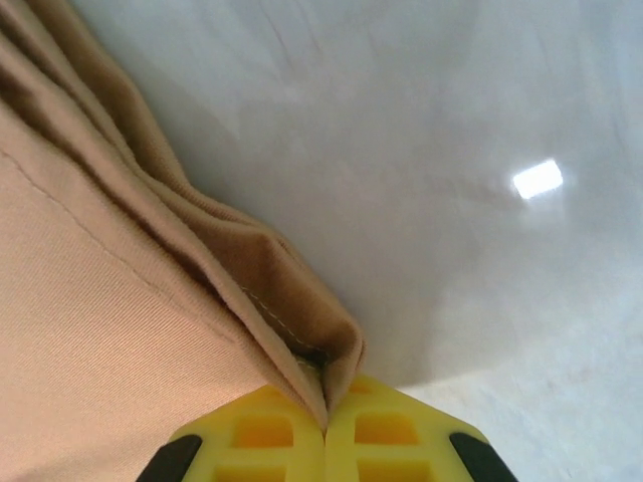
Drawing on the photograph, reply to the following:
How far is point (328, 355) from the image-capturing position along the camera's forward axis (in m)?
0.082

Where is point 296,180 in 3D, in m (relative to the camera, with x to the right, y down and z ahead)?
(-0.003, -0.011, 0.067)

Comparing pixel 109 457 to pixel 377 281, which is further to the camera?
pixel 109 457

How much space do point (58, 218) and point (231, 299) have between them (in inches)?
1.41

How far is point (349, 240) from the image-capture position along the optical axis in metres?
0.072

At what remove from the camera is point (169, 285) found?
0.253 ft

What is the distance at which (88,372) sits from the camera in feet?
0.319

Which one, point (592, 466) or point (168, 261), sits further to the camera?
point (592, 466)

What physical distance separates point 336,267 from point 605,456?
8.6 cm

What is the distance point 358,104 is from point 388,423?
0.180 feet

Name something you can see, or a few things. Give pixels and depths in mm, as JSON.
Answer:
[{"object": "tan shirt", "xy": [120, 330], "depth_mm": 87}]

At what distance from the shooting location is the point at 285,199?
0.069 metres

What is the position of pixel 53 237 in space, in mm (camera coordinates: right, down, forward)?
(-51, -1, 76)

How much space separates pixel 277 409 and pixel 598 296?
0.063 m

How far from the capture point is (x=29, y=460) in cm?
12.5

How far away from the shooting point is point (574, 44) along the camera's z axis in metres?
0.053

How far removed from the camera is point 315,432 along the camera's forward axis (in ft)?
0.210

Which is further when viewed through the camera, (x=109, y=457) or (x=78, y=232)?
(x=109, y=457)
